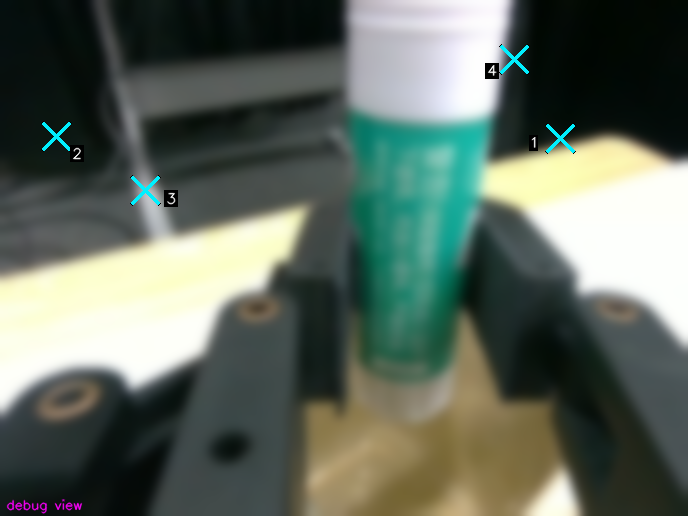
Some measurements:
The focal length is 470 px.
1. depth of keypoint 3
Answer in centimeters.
152.6
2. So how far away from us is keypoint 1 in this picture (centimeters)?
129.9
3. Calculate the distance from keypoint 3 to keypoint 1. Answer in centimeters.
127.6
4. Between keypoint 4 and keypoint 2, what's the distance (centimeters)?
136.1
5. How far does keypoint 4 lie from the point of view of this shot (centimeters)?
130.3
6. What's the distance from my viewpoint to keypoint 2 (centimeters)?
143.7
